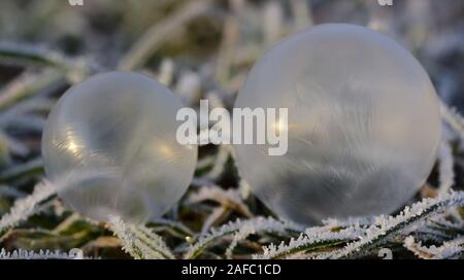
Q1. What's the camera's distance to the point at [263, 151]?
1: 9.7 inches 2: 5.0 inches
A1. 1: 9.7 inches

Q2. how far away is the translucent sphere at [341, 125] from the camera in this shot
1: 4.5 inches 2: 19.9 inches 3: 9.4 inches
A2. 3: 9.4 inches

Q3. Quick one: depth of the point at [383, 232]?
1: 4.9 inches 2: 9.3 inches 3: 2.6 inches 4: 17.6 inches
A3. 2: 9.3 inches

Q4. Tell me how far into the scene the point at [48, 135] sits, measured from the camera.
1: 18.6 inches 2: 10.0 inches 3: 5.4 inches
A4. 2: 10.0 inches

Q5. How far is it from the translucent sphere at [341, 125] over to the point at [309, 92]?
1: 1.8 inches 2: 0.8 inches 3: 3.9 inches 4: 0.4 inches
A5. 4: 0.4 inches

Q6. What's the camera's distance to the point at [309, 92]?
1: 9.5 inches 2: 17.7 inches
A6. 1: 9.5 inches

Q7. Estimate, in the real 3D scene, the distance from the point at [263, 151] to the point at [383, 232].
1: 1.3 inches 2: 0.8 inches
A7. 1: 1.3 inches

